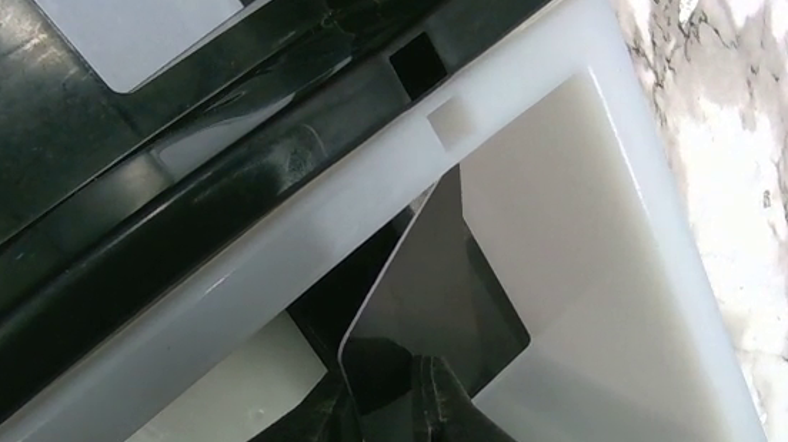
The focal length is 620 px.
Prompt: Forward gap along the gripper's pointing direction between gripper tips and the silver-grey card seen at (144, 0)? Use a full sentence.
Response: The axial distance from the jaws to the silver-grey card seen at (144, 0) is 0.054 m.

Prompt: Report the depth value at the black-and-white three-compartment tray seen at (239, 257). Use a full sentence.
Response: The camera depth at the black-and-white three-compartment tray seen at (239, 257) is 0.081 m.

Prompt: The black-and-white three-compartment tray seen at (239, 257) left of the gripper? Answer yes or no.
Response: yes

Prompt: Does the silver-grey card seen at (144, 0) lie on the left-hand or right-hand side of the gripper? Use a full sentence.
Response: To grasp the silver-grey card seen at (144, 0), the jaws have to slide left.

